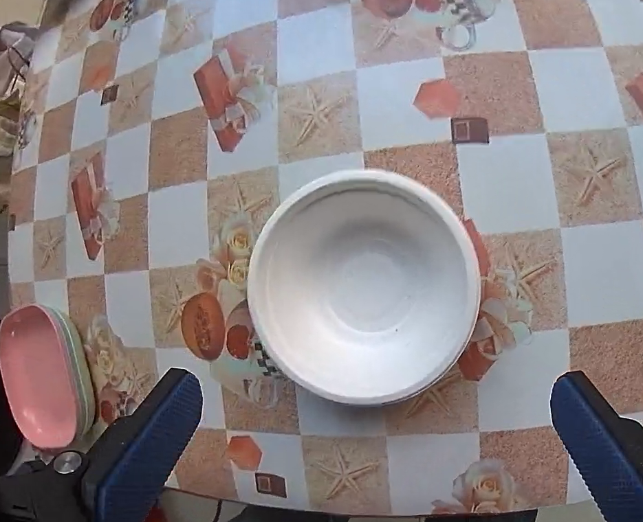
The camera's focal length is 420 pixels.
Distance of point x=105, y=457 from camera < 0.04 m? Write 1 for yes and 0 for no.

0

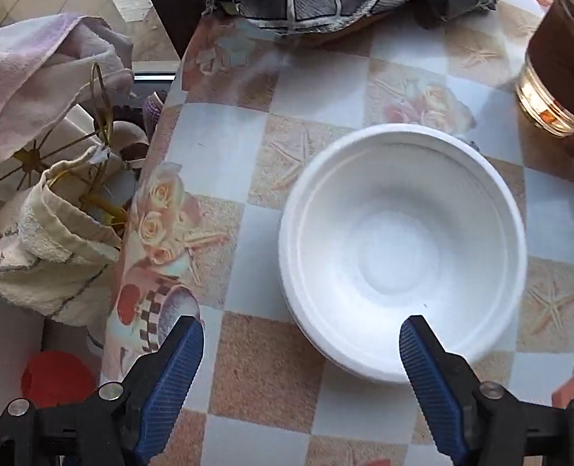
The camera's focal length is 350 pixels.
Distance of point x=442, y=0 from camera < 0.3 m? Write 1 for yes and 0 for no.

1

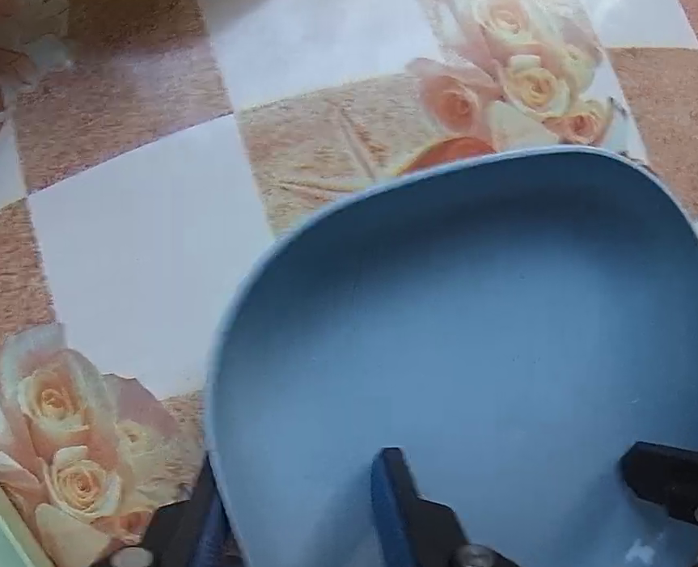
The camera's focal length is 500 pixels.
Distance of point x=300, y=151 from camera < 0.3 m? Write 1 for yes and 0 for no.

1

